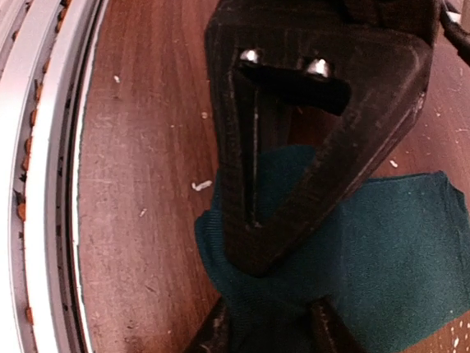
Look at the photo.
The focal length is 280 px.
1. How much more forward travel do the fingers need to be level with the dark teal sock at (391, 256)? (Unit: mm) Use a full sentence.
Counting only the direction the gripper points, the dark teal sock at (391, 256) is ahead of the jaw tips by 28mm.
2. What left-right shift would put the TCP in line with the dark teal sock at (391, 256)? (Unit: mm) Use a full sentence.
Taken left-right from the claw, the dark teal sock at (391, 256) is located 58mm right.
